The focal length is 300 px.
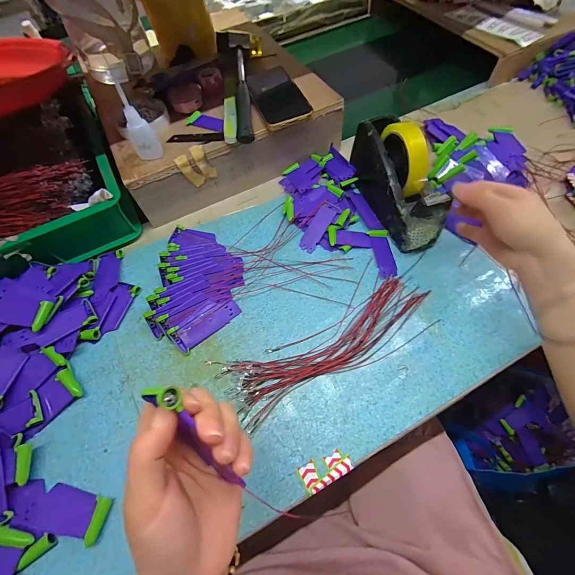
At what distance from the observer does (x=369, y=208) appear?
0.47m

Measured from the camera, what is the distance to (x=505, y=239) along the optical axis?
0.969 feet

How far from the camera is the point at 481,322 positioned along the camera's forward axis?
0.37m

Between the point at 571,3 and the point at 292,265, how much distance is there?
81.7cm

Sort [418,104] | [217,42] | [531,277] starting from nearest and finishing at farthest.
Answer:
[531,277] → [217,42] → [418,104]

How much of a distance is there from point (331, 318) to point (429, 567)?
30.7 centimetres

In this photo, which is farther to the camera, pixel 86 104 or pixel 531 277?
pixel 86 104

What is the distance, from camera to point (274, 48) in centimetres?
55.8

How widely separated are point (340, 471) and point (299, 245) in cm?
28.6

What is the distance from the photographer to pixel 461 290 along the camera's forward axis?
1.289ft

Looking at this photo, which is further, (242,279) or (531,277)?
(242,279)

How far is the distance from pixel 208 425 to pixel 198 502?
0.06 m

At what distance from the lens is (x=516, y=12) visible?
621mm

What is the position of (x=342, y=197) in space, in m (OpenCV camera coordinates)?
(0.086, -0.140, 0.469)

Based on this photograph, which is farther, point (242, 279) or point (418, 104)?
point (418, 104)

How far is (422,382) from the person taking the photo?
343 mm

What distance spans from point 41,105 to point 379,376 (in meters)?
0.65

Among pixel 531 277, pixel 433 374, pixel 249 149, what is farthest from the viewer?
pixel 249 149

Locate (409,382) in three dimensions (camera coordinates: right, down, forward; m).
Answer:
(0.140, 0.109, 0.343)

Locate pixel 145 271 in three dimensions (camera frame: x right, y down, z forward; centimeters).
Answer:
(-20.5, -2.3, 43.2)

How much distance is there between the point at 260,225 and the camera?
46.8 cm

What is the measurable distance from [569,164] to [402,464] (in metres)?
0.54

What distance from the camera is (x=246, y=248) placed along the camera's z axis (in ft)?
1.47
